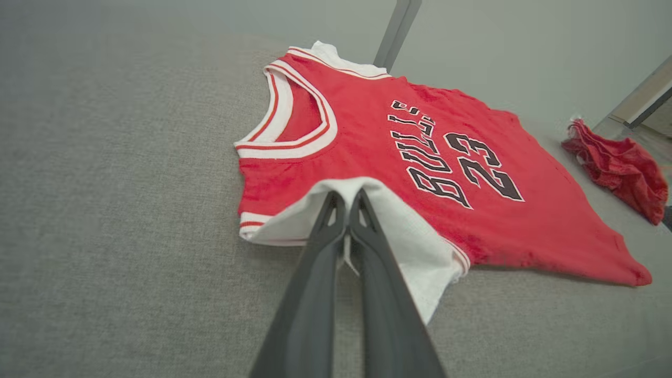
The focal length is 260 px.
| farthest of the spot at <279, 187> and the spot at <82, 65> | The spot at <82, 65> |
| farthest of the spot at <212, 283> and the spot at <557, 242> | The spot at <557, 242> |
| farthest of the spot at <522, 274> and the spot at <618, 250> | The spot at <618, 250> |
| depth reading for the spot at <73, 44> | 9.0 inches |
